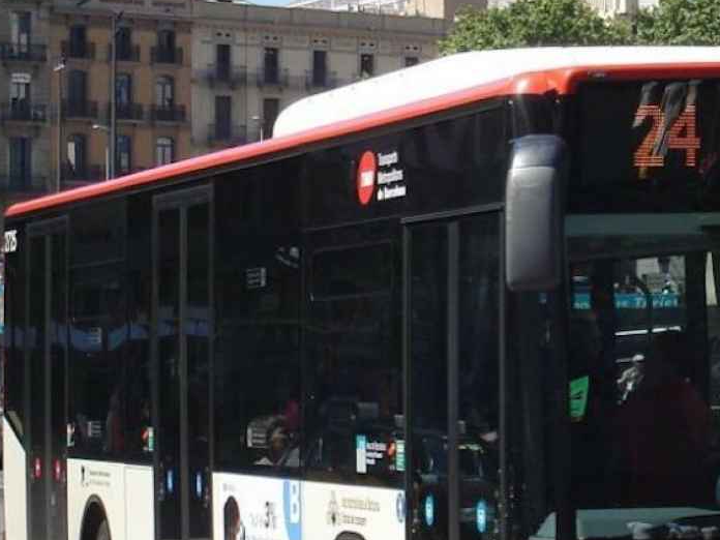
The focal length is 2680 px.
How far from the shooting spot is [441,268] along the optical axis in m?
9.71

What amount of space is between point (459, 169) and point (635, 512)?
1.54 meters

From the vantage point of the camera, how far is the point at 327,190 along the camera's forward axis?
36.3ft

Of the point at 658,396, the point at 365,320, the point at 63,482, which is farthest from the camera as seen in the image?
the point at 63,482

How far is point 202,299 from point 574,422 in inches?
172

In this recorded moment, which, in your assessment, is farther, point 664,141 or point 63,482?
point 63,482

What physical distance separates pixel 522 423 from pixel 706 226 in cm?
89

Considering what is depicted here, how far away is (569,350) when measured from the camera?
8.72m

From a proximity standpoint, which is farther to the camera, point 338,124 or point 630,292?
point 338,124

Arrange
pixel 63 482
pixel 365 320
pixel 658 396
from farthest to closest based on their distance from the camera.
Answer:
pixel 63 482 → pixel 365 320 → pixel 658 396

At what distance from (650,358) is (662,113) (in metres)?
0.83

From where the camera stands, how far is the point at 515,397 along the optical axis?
8.82 metres

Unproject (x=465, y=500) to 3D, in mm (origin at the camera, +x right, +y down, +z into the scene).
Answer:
(364, 800, 9321)

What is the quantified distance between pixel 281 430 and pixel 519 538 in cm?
291

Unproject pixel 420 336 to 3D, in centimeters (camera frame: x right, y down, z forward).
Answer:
(22, 24, 981)

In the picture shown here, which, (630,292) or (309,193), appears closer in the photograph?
(630,292)

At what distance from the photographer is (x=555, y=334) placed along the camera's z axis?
8.72 metres

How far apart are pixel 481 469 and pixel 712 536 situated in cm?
92

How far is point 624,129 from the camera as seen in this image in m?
8.85

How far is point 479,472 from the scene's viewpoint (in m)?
9.19

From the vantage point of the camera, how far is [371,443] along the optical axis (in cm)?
1041

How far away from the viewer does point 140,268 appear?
45.7 ft

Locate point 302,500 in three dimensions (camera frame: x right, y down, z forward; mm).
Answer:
(-240, 966, 11295)
